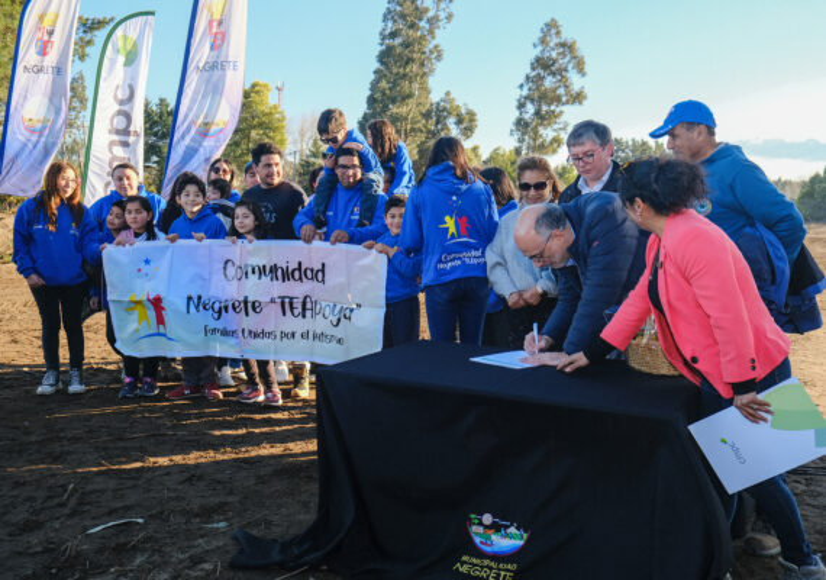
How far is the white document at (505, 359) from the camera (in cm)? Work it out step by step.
Edges: (469, 359), (528, 356)
True size ~ 27.5 cm
Size in the image = sqrt((528 - 469)**2 + (359 - 356)**2) = 59 px
Focal length ~ 640 px
Depth = focal length * true size / size in the image = 640 * 27.5 / 59 = 298.3 cm
